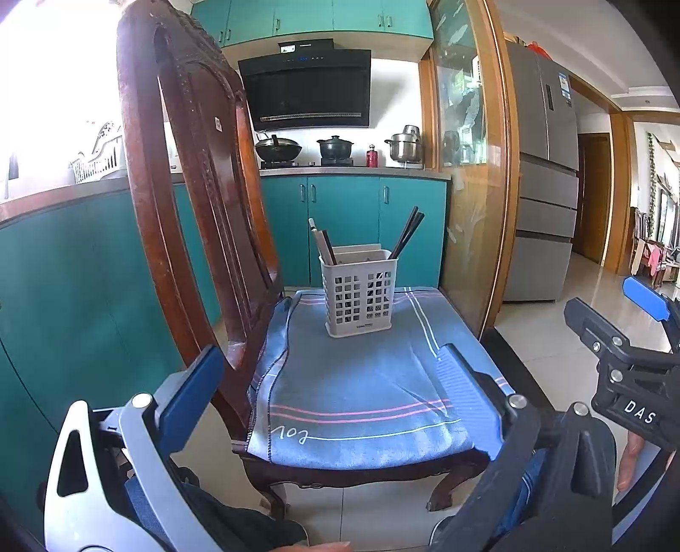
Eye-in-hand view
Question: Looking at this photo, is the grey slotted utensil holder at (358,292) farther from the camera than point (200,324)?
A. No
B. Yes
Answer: B.

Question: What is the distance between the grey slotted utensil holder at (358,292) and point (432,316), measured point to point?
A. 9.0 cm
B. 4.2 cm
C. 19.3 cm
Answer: C.

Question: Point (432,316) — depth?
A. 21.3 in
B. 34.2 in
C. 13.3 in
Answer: A.

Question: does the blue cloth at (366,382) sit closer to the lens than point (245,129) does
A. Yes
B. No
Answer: A.

